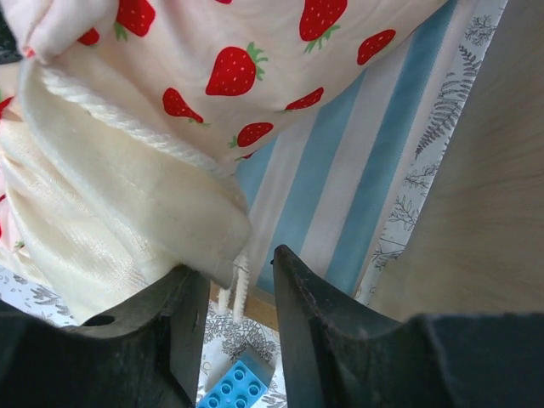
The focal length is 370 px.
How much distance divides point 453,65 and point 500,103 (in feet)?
0.467

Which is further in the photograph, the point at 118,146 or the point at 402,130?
the point at 402,130

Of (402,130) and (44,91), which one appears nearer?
(44,91)

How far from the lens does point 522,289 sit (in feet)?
0.334

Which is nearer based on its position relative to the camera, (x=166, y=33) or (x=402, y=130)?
(x=166, y=33)

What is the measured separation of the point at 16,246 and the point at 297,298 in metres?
0.181

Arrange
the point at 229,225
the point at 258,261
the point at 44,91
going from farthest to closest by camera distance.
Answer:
the point at 258,261, the point at 229,225, the point at 44,91

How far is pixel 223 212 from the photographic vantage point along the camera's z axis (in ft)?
0.424

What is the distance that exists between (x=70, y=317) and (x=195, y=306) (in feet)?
1.093

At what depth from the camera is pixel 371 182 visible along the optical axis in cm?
21.9

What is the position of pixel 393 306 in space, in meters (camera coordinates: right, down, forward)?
(0.073, 0.063, 0.229)

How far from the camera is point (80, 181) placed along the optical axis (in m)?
0.105

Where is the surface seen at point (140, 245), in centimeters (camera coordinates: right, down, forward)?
(-4.2, 1.3, 11.5)

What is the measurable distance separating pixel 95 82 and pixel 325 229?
0.516 feet

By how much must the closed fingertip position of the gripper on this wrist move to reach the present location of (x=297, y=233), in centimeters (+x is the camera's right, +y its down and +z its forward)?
(2.8, -0.2, 8.2)

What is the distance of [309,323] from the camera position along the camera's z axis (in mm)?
73

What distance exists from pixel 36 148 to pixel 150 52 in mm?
46

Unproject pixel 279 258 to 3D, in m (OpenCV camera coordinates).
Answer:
(0.002, 0.019, 0.126)

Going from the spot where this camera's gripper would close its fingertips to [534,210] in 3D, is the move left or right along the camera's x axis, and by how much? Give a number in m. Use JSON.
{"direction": "right", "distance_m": 0.089}

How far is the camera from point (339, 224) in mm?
222

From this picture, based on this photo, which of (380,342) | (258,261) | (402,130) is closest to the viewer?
(380,342)

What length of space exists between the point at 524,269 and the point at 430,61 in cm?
14.8

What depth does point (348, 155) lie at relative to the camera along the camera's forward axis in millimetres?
227

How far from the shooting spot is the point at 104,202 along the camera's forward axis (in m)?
0.108

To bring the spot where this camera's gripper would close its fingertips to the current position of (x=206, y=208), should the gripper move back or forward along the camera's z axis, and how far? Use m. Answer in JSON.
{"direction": "back", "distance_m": 0.024}

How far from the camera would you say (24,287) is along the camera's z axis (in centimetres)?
36.5

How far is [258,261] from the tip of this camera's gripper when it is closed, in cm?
8.9
